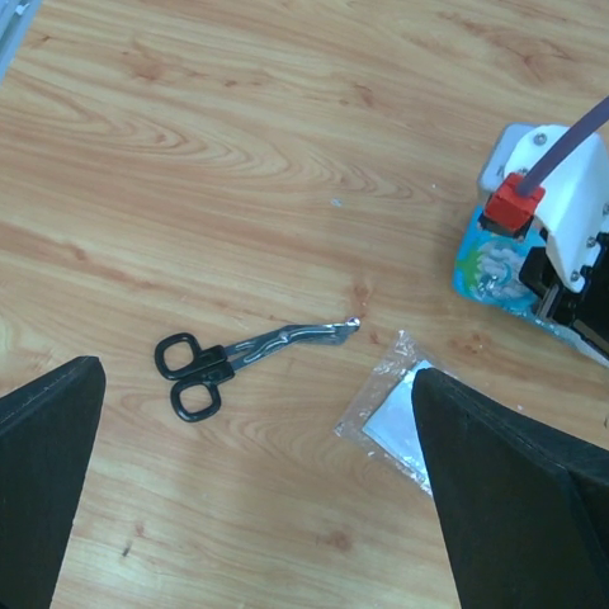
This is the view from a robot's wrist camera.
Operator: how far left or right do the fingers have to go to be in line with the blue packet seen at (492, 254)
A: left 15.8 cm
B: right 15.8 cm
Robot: B
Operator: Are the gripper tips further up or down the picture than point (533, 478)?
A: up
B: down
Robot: A
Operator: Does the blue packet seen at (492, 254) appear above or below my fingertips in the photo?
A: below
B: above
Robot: B
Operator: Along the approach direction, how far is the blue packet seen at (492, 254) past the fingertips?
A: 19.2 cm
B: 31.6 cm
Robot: A
